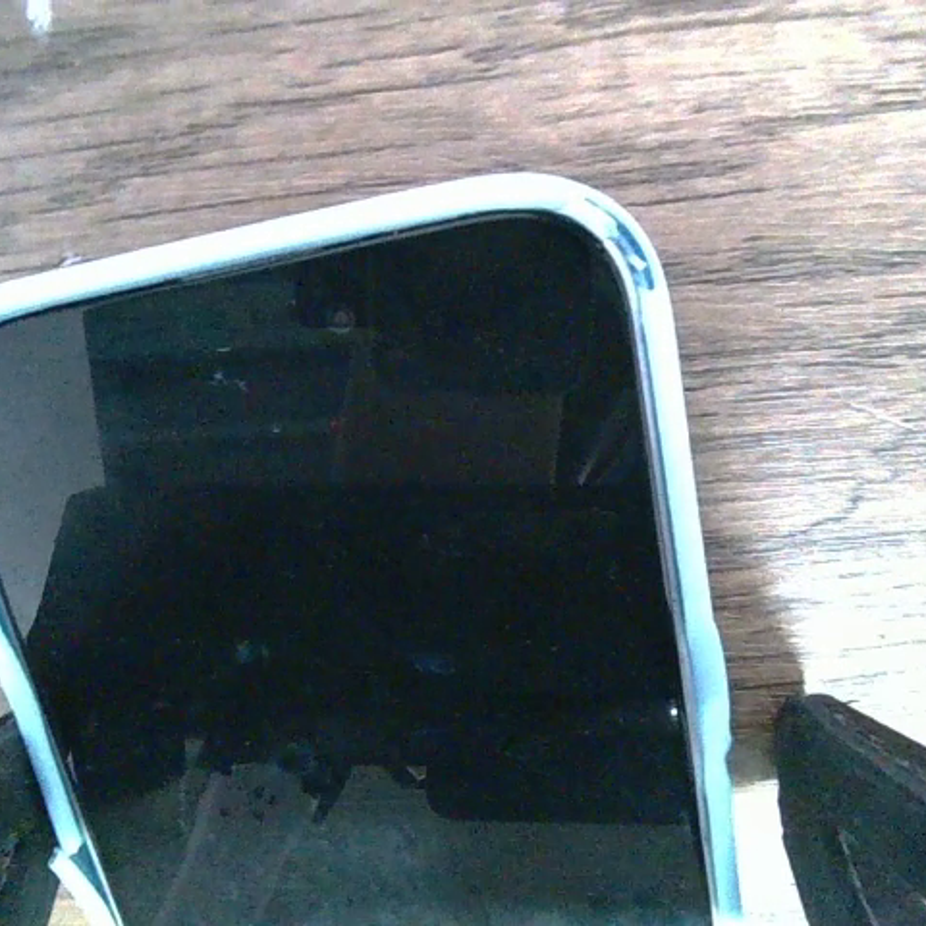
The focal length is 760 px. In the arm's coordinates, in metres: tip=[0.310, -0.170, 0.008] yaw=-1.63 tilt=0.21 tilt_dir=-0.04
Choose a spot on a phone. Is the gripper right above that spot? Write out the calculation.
Phone: pixel (315, 502)
Where the gripper would land: (423, 745)
Gap right in the picture ~ -0.012 m
Gap up in the picture ~ 0.032 m
Picture right, in the arm's axes = (cos(yaw), sin(yaw)) = (cos(-1.63), sin(-1.63)) = (-0.059, -0.998)
Picture up, in the arm's axes = (-sin(yaw), cos(yaw)) = (0.998, -0.059)
Move = gap right * picture right + gap up * picture up = -0.012 * (-0.059, -0.998) + 0.032 * (0.998, -0.059) = (0.033, 0.010) m
Target = tip + move = (0.310, -0.170) + (0.033, 0.010) = (0.343, -0.160) m
Length of the move = sqrt(0.033**2 + 0.010**2) = 0.034 m
Lined up (within 0.02 m)? 0.034 >= 0.02, so no
